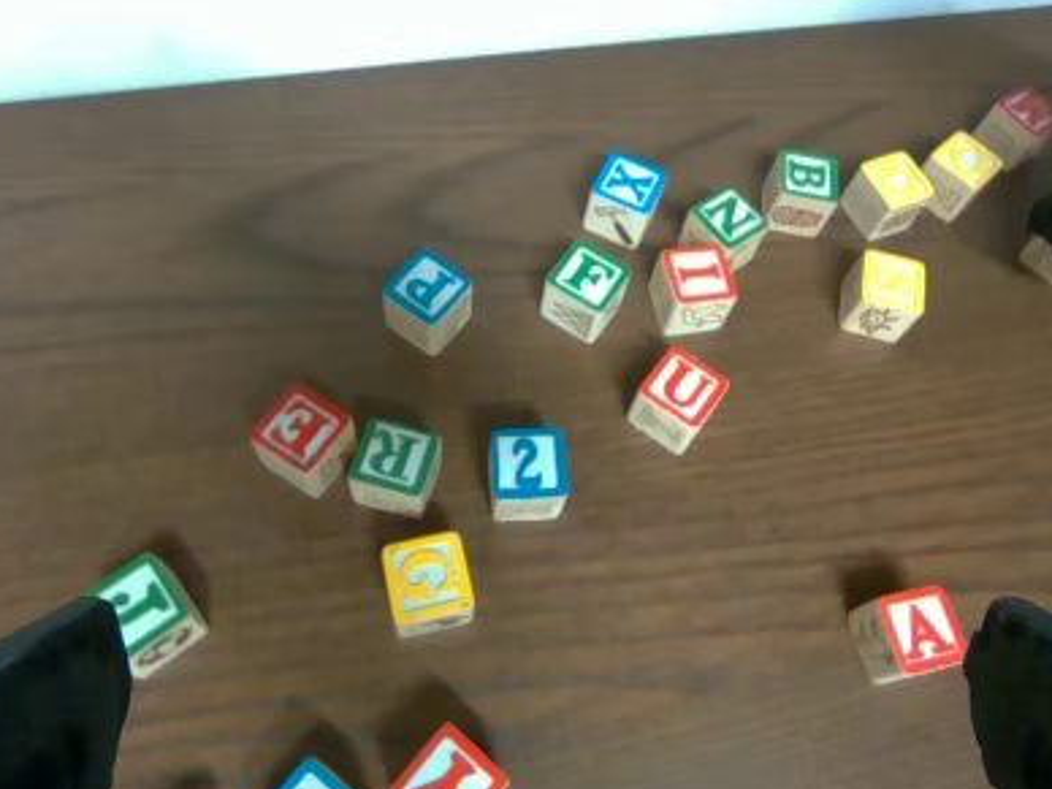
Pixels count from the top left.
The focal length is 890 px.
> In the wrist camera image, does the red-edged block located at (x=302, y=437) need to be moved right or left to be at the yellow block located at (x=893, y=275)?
Right.
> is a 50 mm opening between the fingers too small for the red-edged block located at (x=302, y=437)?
No.
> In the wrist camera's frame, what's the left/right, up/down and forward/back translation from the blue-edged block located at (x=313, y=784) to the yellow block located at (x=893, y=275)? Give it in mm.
243 mm to the right; 179 mm up; 124 mm forward.
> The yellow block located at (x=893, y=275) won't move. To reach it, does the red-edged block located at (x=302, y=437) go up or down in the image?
Up.
